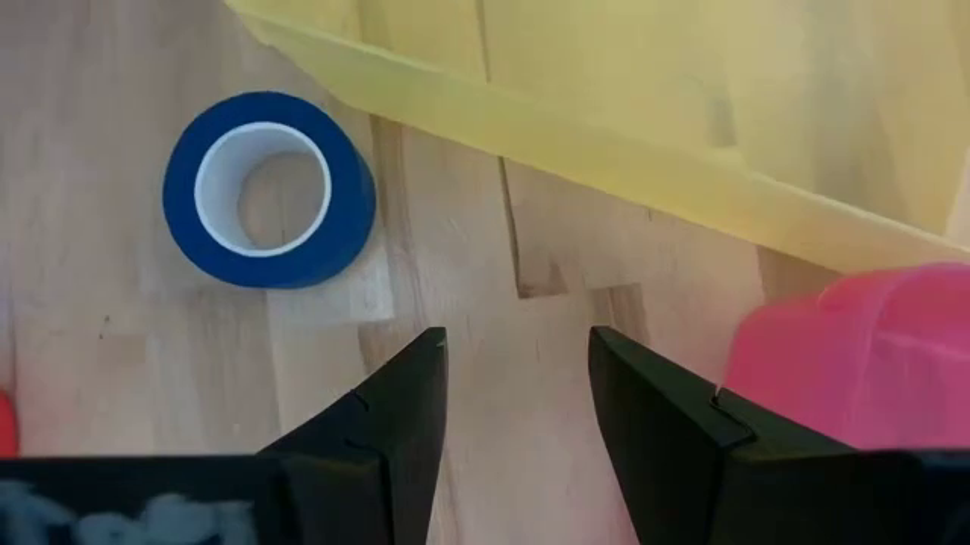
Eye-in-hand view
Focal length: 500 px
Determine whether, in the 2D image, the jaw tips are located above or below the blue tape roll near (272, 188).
Below.

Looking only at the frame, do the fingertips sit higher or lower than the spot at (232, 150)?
Lower.

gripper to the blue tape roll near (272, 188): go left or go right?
Left.

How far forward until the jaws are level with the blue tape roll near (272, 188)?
78 mm.

